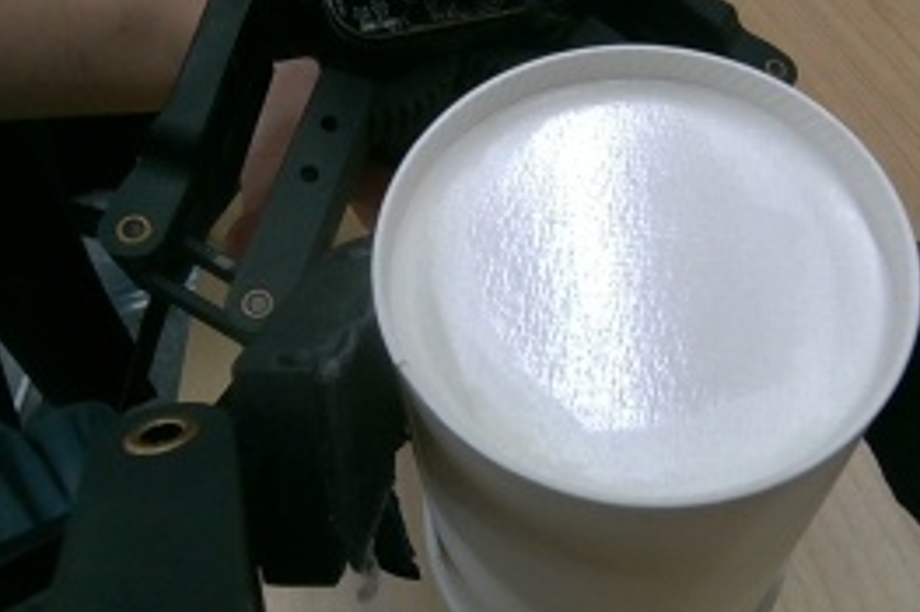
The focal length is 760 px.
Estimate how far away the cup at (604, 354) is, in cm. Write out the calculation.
Physical size ≈ 4.9 cm
Edges: (390, 354), (907, 354)
Size in the image = 907 - 390 = 517 px
Depth = focal length * physical size / size in the image = 760 * 4.9 / 517 = 7.2 cm
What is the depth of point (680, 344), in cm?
7.7
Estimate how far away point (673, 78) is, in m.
0.093
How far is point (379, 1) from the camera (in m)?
0.135
